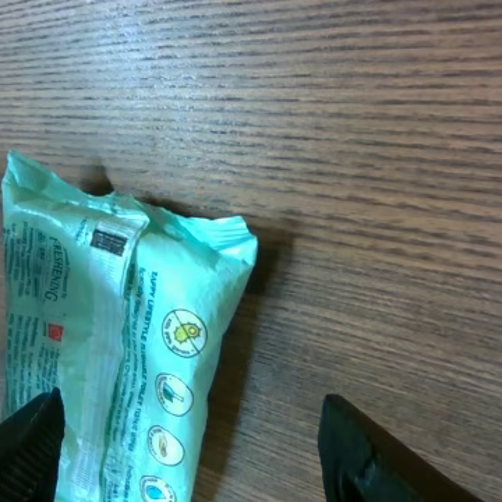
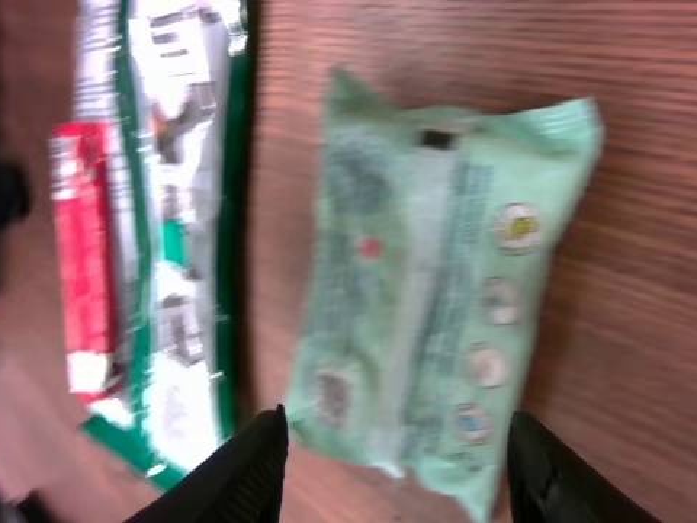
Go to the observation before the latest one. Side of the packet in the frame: left.
